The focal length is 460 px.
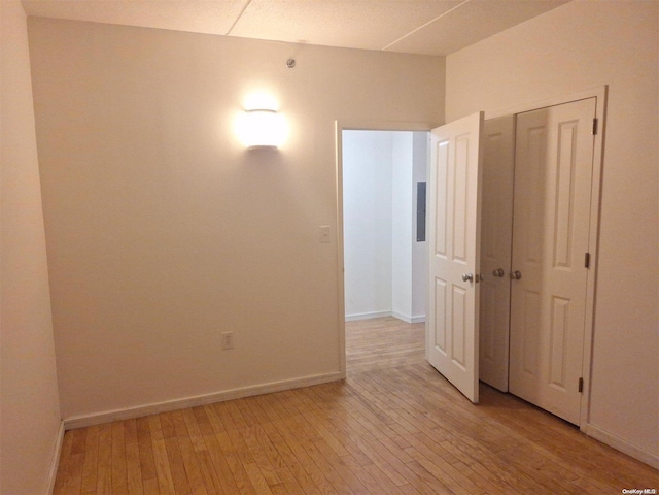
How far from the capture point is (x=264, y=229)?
128 inches

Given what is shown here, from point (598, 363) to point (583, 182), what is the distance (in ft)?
3.37

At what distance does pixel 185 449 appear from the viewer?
8.66 ft

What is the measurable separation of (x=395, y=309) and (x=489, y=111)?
2.75 meters

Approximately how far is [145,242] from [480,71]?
8.47 ft

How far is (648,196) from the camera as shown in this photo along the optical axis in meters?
2.31

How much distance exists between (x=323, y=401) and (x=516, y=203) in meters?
1.89

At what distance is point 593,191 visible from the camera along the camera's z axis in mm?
2559

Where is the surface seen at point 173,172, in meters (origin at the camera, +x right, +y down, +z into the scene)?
(-1.00, -0.48, 2.97)

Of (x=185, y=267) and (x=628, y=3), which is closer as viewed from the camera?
(x=628, y=3)

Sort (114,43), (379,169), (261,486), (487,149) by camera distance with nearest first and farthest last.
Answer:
1. (261,486)
2. (114,43)
3. (487,149)
4. (379,169)

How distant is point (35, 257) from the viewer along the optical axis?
2379 millimetres

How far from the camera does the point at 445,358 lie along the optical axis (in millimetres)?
3525

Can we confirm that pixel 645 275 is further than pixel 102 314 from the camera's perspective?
No

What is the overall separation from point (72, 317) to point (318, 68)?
2305 millimetres

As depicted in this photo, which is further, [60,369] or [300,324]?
[300,324]

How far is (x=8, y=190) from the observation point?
188 cm

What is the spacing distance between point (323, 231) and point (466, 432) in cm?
164

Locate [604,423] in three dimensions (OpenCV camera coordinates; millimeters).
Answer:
(1547, 986, 2596)

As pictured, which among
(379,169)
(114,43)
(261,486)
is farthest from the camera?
(379,169)

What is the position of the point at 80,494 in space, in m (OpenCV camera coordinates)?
(-1.21, 1.20, 2.25)

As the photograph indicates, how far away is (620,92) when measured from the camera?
7.89 ft

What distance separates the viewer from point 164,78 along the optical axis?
114 inches
